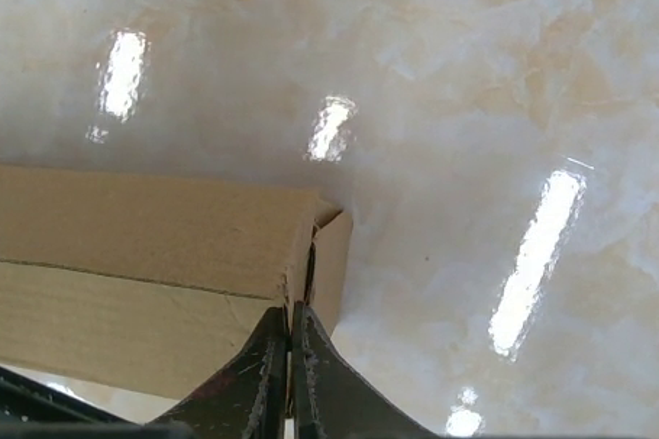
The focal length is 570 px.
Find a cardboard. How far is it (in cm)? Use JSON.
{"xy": [126, 280], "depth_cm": 15.6}
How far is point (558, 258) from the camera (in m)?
0.228
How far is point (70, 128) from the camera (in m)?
0.255
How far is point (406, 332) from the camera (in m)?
0.244
